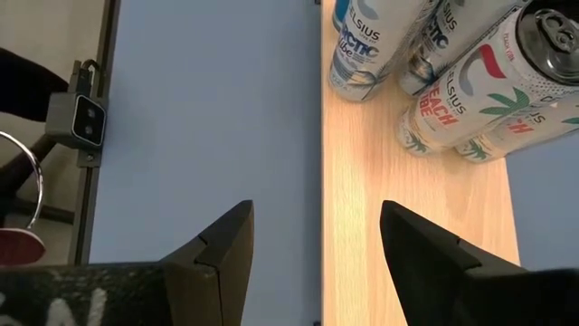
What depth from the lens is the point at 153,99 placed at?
341mm

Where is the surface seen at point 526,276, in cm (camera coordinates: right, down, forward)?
(3.8, 1.8, 4.8)

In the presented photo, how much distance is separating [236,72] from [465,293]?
345 millimetres

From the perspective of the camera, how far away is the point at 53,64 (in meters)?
1.090

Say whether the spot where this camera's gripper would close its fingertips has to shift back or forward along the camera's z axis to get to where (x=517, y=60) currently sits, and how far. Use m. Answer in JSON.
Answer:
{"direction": "forward", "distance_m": 0.045}

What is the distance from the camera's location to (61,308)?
0.121 ft

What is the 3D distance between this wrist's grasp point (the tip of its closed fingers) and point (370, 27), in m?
0.156

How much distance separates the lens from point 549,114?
0.656 feet

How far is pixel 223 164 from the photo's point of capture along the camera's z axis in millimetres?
330

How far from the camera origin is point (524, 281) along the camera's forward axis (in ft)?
0.158

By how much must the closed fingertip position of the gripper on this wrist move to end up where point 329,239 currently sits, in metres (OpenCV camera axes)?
(0.022, 0.050, 0.164)

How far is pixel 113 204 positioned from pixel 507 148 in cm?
38.3

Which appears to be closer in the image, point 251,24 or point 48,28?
point 251,24

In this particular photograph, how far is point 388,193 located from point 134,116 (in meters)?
0.291

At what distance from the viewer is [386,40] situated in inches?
8.29

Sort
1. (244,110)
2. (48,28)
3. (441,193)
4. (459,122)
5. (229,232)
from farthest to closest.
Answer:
(48,28) > (244,110) > (441,193) > (459,122) > (229,232)

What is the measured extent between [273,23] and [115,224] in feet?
0.992

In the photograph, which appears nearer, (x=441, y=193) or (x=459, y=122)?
(x=459, y=122)

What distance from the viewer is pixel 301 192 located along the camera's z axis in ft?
1.079

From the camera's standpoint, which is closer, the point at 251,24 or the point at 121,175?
the point at 121,175

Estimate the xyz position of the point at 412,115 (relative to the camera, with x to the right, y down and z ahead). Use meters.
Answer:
(0.107, -0.045, 0.266)

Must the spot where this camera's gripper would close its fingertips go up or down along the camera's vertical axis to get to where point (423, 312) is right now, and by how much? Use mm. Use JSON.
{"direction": "down", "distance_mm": 20}

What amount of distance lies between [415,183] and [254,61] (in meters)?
0.236

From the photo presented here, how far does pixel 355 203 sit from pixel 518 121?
14.5cm

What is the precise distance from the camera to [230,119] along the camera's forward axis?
34.4 centimetres

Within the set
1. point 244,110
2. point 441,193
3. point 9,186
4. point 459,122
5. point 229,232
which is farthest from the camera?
point 9,186

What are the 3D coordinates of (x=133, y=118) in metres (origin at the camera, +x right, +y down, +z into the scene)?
(-0.184, -0.054, 0.334)
